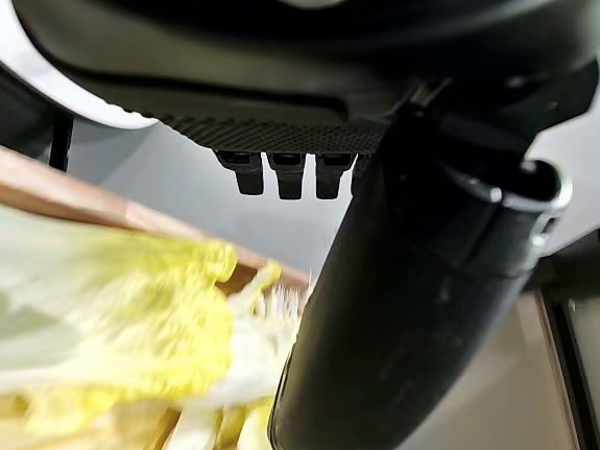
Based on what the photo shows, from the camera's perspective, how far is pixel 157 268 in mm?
176

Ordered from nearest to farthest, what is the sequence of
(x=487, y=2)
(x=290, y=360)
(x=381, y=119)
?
(x=487, y=2) → (x=381, y=119) → (x=290, y=360)

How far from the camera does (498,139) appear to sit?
5.1 centimetres

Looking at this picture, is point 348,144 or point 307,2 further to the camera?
point 348,144

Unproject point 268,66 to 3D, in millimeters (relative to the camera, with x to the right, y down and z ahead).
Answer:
(-5, -24, 50)

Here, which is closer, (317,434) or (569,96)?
(569,96)

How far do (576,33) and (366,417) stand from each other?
0.073 meters

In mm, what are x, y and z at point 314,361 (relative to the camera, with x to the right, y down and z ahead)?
(3, 29, 65)

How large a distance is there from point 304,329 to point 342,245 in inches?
0.92

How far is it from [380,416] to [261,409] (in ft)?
0.858

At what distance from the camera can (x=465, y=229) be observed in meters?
0.048

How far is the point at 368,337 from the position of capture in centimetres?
5.6

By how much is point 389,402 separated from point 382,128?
56 millimetres

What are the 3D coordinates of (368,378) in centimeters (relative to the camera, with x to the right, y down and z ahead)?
(1.4, 3.0, 5.9)

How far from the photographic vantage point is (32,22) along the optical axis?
0.048 metres

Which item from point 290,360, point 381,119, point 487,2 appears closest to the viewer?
point 487,2

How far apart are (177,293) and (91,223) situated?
60 millimetres

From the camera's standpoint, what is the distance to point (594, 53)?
1.69 inches

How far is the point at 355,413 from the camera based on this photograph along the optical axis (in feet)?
0.211

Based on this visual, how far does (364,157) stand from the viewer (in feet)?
0.332

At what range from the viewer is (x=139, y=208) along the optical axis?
0.206 m

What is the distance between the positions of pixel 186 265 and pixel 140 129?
0.846m

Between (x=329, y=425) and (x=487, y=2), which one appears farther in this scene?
(x=329, y=425)
